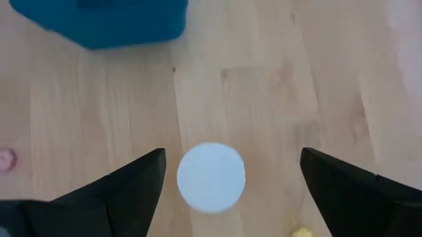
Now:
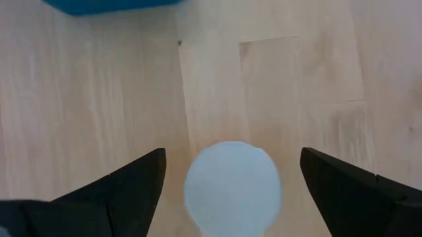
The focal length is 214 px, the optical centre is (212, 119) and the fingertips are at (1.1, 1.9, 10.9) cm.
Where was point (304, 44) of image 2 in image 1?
[270, 71]
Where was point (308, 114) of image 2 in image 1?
[274, 123]
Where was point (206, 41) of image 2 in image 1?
[195, 67]
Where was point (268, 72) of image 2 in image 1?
[242, 91]
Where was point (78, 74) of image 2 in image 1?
[93, 95]
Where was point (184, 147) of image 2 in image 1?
[177, 148]
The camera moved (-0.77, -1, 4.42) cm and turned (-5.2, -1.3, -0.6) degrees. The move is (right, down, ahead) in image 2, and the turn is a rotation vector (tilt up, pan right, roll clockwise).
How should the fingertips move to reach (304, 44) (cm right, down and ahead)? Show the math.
Same point in image 1: (270, 71)
Lens distortion: small
With the camera's turn undone = (270, 71) rotated by (5.2, 1.3, 0.6) degrees = (277, 50)
Parallax in x = 277 - 304 = -27 px
Pixels from centre = 277 - 212 = 65 px
Depth = (focal length * move right - pixels from centre * move ahead) / parallax = (214 * (-0.77) - 65 * 4.42) / (-27) = (-164.78 - 287.3) / (-27) = -452.08 / (-27) = 16.7 cm
Right of the camera = (x - centre x) * depth / focal length = (304 - 212) * 16.7 / 214 = 7.2 cm
Down from the camera = (y - centre y) * depth / focal length = (44 - 119) * 16.7 / 214 = -5.9 cm
Offset = (right, down, depth) - fingertips = (7.2, -5.9, 16.7) - (1.1, 1.9, 10.9) = (6.1, -7.8, 5.8) cm
Is that point where the fingertips would close? no
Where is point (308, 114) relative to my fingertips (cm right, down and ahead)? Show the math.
Same point in image 1: (274, 123)
Lens distortion: small
With the camera's turn undone = (274, 123) rotated by (5.2, 1.3, 0.6) degrees = (280, 104)
Parallax in x = 280 - 308 = -28 px
Pixels from centre = 280 - 212 = 68 px
Depth = (focal length * move right - pixels from centre * move ahead) / parallax = (214 * (-0.77) - 68 * 4.42) / (-28) = (-164.78 - 300.56) / (-28) = -465.34 / (-28) = 16.6 cm
Right of the camera = (x - centre x) * depth / focal length = (308 - 212) * 16.6 / 214 = 7.4 cm
Down from the camera = (y - centre y) * depth / focal length = (114 - 119) * 16.6 / 214 = -0.4 cm
Offset = (right, down, depth) - fingertips = (7.4, -0.4, 16.6) - (1.1, 1.9, 10.9) = (6.3, -2.3, 5.7) cm
Is that point where the fingertips would close? no
